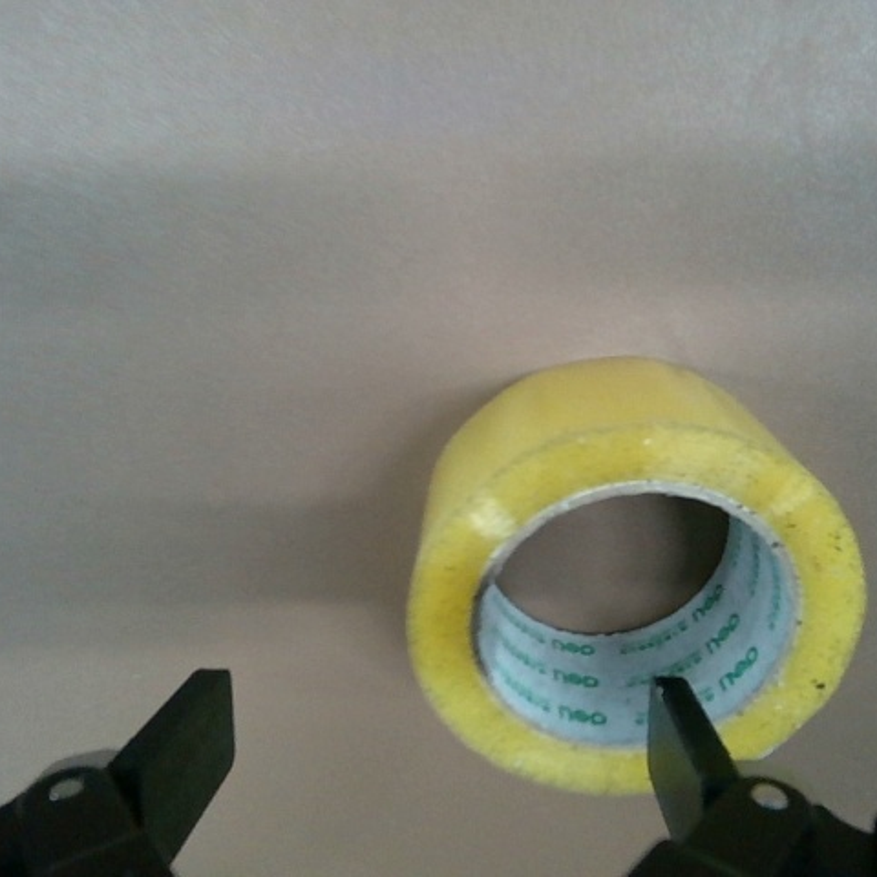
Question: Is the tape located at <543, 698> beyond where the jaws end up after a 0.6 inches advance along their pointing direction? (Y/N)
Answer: Y

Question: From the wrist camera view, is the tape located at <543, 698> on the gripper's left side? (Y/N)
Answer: N

